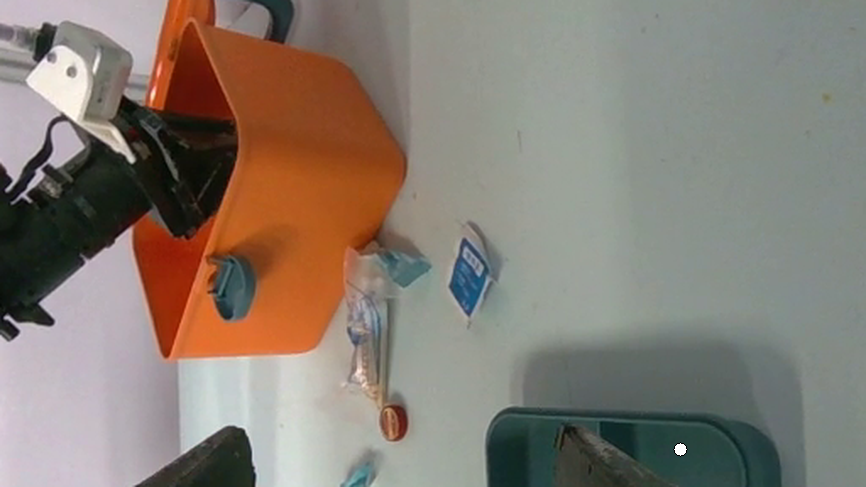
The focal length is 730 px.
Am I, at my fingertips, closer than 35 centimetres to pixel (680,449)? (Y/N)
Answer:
Y
